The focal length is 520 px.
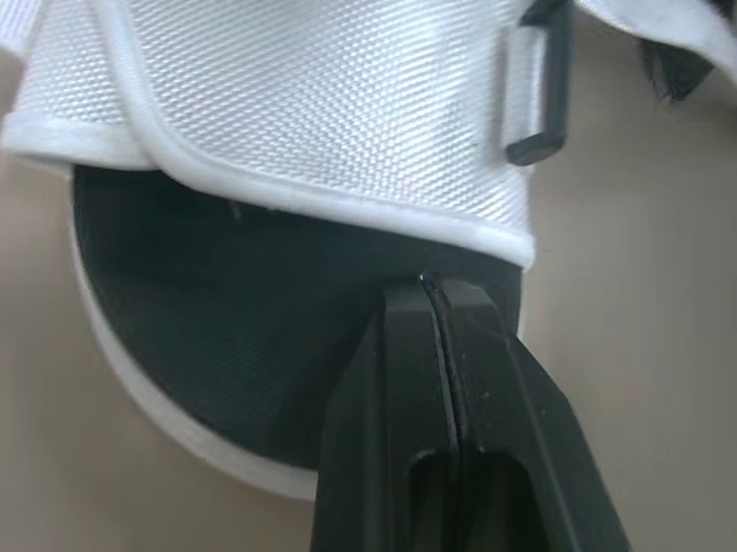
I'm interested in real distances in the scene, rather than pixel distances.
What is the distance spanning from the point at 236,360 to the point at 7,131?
5.8cm

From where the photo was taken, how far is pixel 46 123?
9.1 cm

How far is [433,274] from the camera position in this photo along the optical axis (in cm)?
10.0

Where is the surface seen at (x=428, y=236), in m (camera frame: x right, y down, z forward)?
(0.012, -0.008, 0.099)

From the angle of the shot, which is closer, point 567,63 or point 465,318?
point 465,318

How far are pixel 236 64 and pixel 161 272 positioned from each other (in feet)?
0.132

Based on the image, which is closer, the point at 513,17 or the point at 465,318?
the point at 465,318

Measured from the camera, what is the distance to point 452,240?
100 mm

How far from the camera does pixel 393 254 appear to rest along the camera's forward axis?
9.9cm

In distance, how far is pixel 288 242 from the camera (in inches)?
3.81

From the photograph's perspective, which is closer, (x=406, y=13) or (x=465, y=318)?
(x=465, y=318)

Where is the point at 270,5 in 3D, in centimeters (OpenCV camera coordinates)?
(-1.8, -5.1, 9.6)

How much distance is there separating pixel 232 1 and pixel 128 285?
0.183ft

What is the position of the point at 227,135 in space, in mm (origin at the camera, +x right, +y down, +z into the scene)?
(-25, -25, 91)

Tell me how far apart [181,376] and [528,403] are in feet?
0.195

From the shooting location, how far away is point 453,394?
0.061 meters

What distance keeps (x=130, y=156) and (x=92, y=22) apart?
1.05 inches

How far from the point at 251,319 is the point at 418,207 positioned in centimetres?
3.7

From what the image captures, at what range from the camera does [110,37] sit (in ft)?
0.305

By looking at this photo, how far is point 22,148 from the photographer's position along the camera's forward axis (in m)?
0.091

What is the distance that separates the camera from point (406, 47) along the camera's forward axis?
0.103 metres
